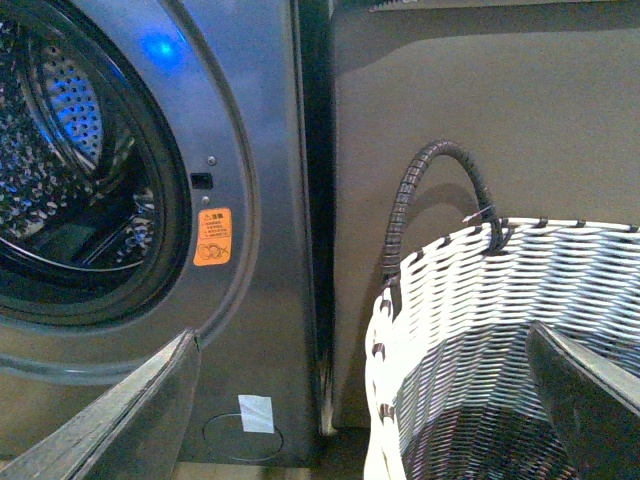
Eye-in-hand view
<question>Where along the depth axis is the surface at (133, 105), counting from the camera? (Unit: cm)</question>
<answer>31.2</answer>
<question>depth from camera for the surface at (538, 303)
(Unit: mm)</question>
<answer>392</answer>
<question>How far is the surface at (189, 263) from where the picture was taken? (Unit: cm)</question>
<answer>38.8</answer>
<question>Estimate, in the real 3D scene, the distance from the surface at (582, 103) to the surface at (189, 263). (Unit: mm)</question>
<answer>360</answer>
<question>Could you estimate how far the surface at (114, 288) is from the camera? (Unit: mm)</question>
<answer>434</answer>
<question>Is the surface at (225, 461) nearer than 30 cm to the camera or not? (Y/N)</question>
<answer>N.</answer>
